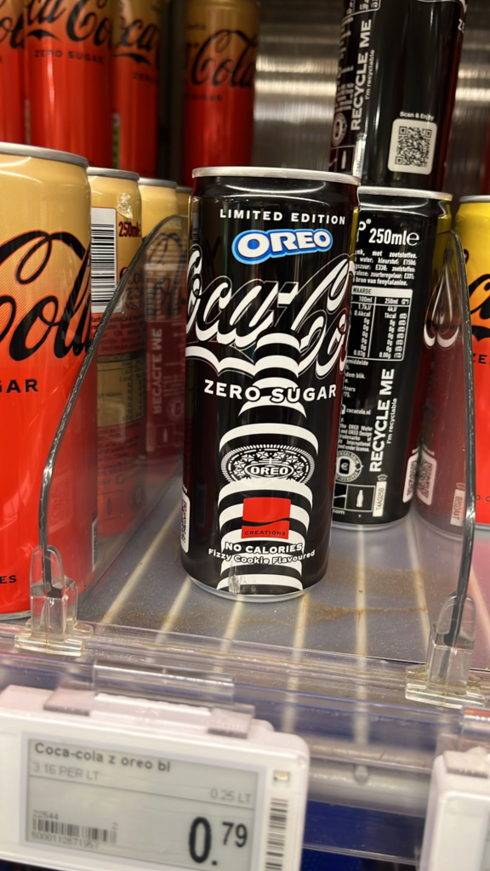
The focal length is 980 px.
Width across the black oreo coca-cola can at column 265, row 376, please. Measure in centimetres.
roughly 5 cm
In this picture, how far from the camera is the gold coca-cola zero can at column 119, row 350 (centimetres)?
roughly 35 cm
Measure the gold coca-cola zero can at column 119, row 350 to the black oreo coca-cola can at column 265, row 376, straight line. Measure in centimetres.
roughly 7 cm
